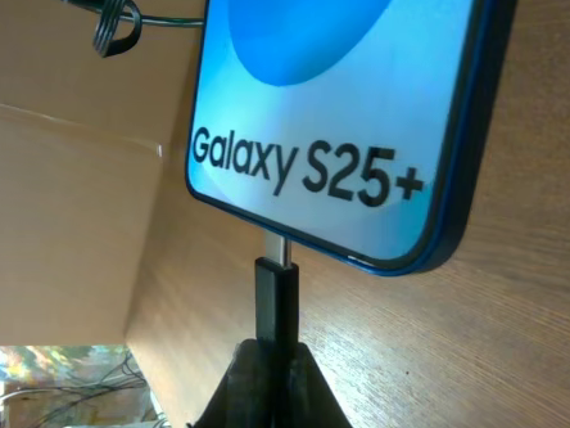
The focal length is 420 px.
Which is closest to the camera between the point at (315, 197) and the point at (19, 359)?
=> the point at (315, 197)
Which one's nearer, the point at (267, 59) or the point at (443, 332)?
=> the point at (267, 59)
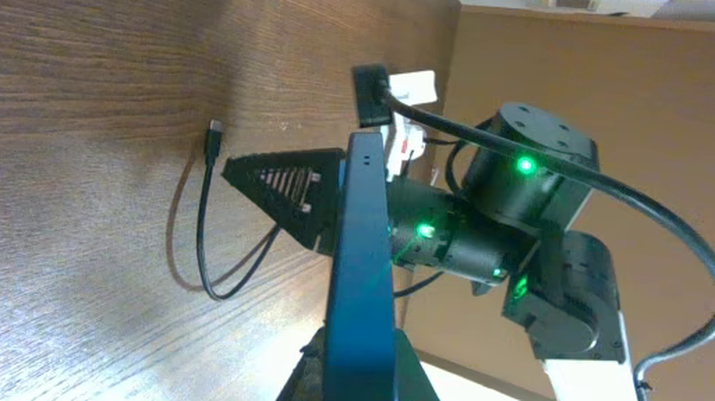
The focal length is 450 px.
Which is closest to the camera between the point at (32, 34) and the point at (512, 121)?
=> the point at (32, 34)
Which one's nearer, the point at (131, 383) or the point at (586, 96)?
=> the point at (131, 383)
